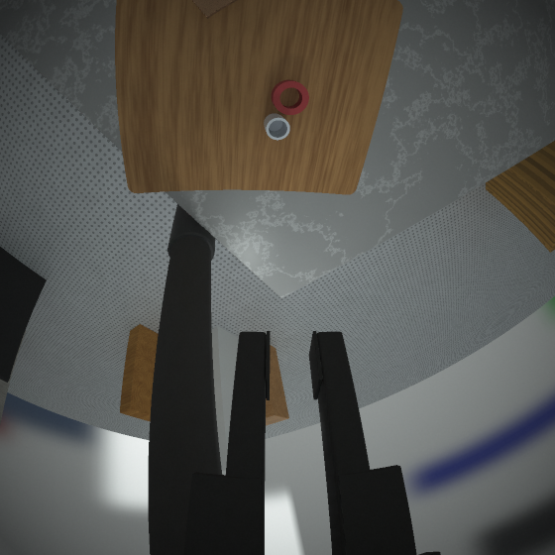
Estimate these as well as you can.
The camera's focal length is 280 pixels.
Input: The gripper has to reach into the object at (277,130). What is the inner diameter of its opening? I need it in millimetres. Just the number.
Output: 26
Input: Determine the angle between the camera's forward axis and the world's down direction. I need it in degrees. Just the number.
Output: 47
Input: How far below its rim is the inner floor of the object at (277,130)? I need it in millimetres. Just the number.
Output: 32
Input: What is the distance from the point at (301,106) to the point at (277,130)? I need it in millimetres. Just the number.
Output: 54
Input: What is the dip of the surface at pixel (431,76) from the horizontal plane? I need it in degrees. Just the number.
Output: 0
